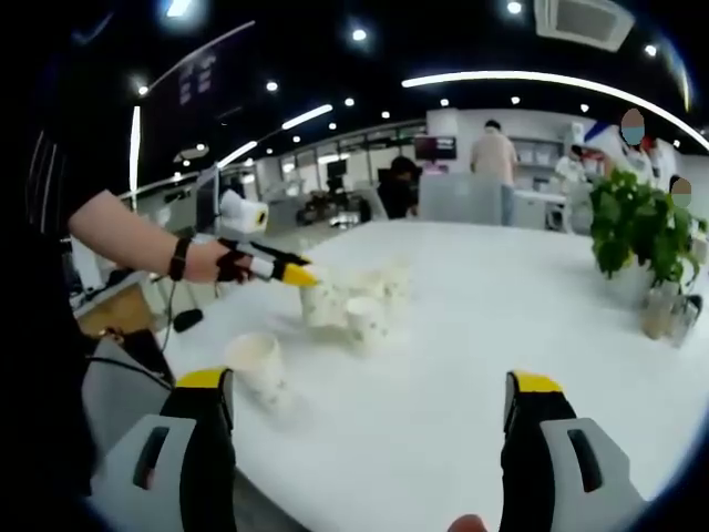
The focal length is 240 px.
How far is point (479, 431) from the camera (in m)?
0.196
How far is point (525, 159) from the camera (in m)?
3.501
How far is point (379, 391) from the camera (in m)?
0.282
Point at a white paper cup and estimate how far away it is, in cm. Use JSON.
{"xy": [368, 326], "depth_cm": 32.8}
